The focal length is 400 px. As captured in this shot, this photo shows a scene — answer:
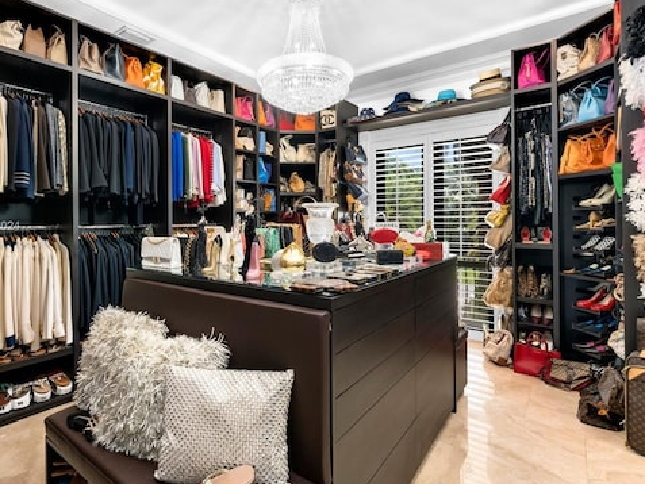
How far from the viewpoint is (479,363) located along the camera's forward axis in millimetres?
3797

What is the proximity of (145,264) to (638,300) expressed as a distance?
2709 millimetres

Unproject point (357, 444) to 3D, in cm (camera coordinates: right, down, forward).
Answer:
(11, 67, 138)

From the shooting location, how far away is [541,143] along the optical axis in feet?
11.6

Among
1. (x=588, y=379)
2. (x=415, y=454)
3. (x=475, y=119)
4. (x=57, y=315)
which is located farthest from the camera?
(x=475, y=119)

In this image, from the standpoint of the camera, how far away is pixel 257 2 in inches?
122

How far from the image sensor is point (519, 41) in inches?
152

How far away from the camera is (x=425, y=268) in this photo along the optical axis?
2.12 metres

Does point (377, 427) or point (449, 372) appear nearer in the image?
point (377, 427)

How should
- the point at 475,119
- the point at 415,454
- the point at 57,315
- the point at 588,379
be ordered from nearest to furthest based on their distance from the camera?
the point at 415,454 < the point at 57,315 < the point at 588,379 < the point at 475,119

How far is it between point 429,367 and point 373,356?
0.79 meters

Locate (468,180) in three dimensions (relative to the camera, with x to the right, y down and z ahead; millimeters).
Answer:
(1511, -658, 4375)

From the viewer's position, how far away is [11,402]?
242 centimetres

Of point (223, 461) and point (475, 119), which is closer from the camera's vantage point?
point (223, 461)

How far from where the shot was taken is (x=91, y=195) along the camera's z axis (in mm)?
2983

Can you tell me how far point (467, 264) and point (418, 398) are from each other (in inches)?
108

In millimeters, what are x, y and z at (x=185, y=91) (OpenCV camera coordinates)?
(-1326, -1458, 3674)

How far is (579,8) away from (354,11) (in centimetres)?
178

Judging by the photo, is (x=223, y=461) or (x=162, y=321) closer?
(x=223, y=461)

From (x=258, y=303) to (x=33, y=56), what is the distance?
2.47 m

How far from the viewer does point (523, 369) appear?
352cm

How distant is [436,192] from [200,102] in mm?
2700

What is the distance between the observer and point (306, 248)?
2.91m
